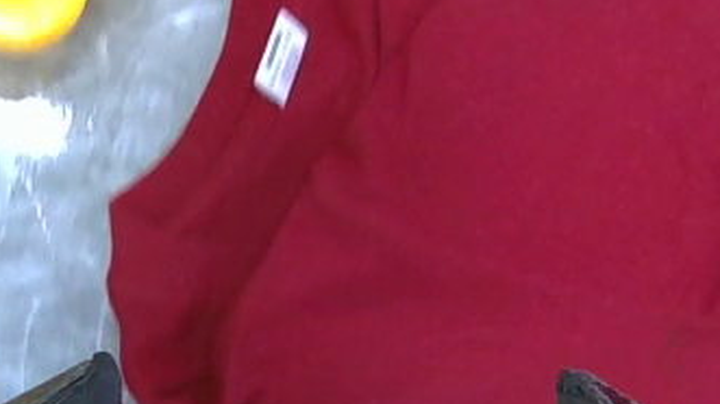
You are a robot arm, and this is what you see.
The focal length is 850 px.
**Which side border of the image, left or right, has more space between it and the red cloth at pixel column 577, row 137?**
left

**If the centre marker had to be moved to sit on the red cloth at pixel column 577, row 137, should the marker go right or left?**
right

